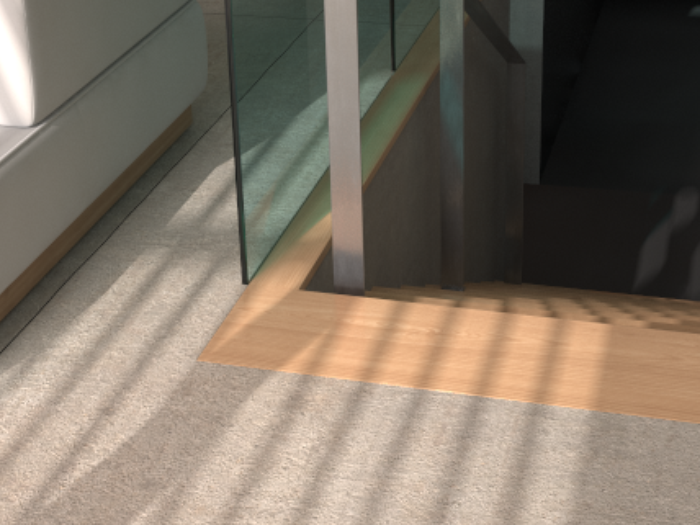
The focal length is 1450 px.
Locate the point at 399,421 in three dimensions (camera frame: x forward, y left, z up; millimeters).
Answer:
(2692, -91, -287)

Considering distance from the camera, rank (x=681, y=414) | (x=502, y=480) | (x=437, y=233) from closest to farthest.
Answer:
(x=502, y=480) → (x=681, y=414) → (x=437, y=233)

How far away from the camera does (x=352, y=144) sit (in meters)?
3.06

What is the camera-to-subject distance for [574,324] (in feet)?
9.79

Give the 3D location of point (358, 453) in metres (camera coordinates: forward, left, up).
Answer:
(2.61, -0.02, -0.34)

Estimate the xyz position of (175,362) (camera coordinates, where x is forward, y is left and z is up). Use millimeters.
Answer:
(2893, 346, -195)

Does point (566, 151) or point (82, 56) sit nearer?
point (82, 56)

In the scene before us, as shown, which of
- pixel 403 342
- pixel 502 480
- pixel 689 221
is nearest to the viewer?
pixel 502 480

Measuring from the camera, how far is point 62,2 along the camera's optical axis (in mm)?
3036

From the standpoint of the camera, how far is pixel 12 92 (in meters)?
2.98

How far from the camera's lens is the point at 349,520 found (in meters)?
2.44

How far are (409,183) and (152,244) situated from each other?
3.45 ft

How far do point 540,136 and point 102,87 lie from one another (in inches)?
160

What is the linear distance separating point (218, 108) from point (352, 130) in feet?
3.75

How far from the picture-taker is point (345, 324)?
118 inches

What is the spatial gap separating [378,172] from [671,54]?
5.47 meters

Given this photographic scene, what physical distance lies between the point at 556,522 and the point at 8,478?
0.95 m

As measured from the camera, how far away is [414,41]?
4567mm

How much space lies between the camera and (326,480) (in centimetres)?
254

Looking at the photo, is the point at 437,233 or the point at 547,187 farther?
the point at 547,187

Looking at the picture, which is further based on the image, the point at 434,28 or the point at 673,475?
the point at 434,28

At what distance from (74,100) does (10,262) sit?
0.43m

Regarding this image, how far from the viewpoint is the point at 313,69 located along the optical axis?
11.4ft
